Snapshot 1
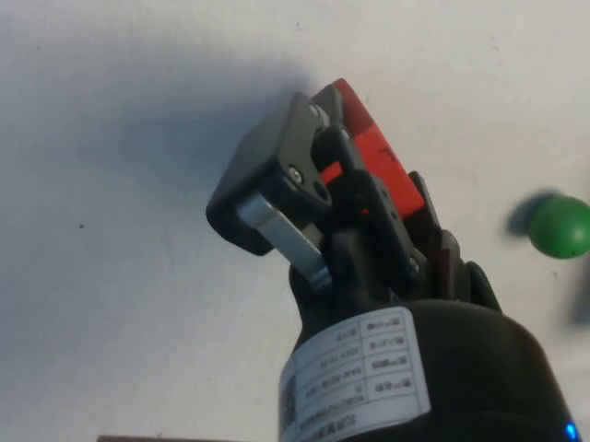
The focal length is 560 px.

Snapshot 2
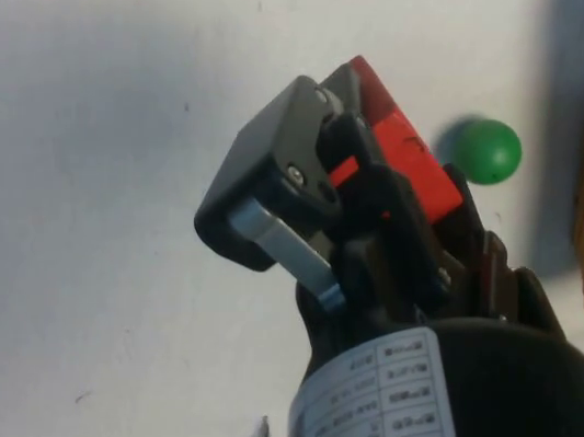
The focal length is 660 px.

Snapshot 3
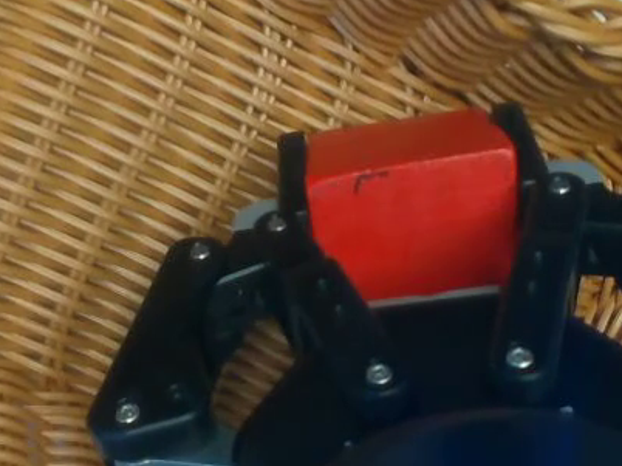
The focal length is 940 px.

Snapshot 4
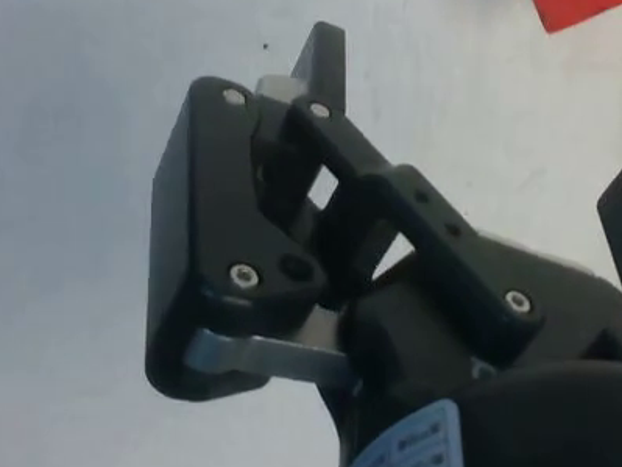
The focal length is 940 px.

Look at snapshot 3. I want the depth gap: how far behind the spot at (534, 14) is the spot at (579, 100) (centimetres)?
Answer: About 3.9 cm.
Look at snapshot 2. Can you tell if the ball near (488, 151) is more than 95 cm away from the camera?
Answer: No.
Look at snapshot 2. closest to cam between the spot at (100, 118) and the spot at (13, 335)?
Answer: The spot at (100, 118).
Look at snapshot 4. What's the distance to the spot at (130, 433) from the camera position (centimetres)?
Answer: About 54.6 cm.
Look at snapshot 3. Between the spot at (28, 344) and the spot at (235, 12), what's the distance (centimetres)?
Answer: About 11.3 cm.
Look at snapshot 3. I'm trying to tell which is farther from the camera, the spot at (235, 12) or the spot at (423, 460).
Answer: The spot at (235, 12).
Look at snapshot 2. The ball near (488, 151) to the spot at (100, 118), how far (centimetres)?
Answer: About 23.6 cm.
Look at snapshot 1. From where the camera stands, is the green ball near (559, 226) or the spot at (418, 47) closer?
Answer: The spot at (418, 47).
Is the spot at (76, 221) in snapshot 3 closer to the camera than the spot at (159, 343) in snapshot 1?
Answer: Yes.
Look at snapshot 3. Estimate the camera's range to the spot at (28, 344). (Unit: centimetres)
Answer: About 27.3 cm.
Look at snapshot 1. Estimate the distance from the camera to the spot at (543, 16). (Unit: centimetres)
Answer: About 29.7 cm.
